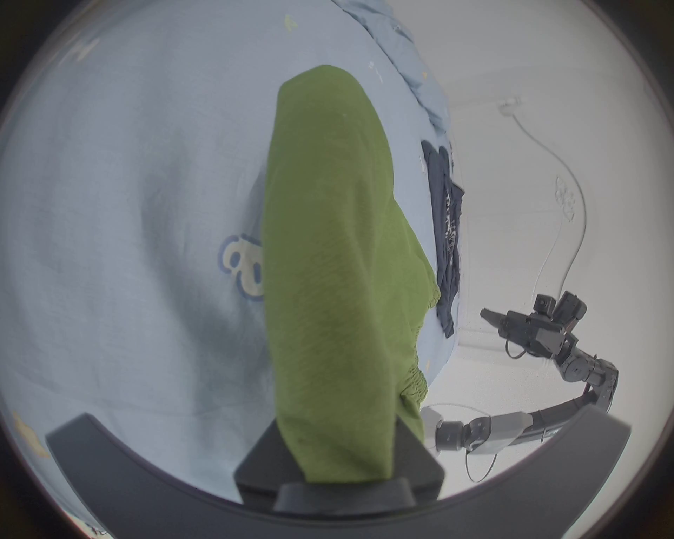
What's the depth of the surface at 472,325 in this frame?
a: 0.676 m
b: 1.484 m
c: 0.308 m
a
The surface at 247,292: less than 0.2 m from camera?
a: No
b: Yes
b
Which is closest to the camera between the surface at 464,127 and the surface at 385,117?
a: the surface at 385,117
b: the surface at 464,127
a
